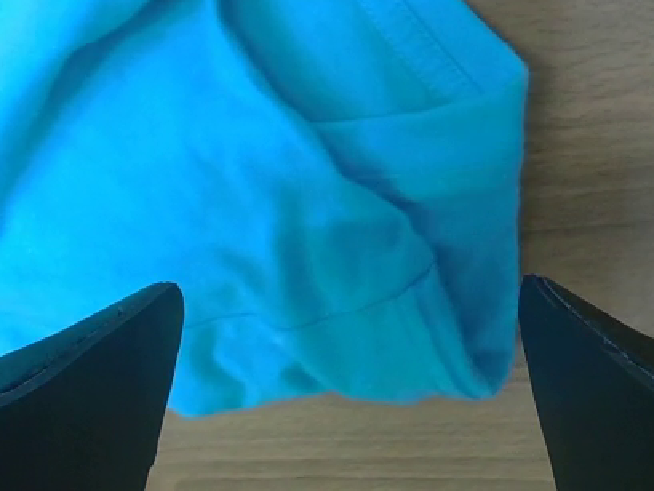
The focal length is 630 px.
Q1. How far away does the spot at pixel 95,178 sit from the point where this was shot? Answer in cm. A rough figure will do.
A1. Roughly 19 centimetres.

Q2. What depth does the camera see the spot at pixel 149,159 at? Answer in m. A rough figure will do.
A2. Looks like 0.19 metres.

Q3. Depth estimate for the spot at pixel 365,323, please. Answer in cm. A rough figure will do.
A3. 18 centimetres, roughly.

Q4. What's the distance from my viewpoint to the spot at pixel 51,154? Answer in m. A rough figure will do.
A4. I'd estimate 0.20 metres.

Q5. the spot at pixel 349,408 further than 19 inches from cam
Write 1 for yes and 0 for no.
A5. 0

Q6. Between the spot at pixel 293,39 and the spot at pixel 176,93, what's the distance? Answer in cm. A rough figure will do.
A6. About 4 centimetres apart.

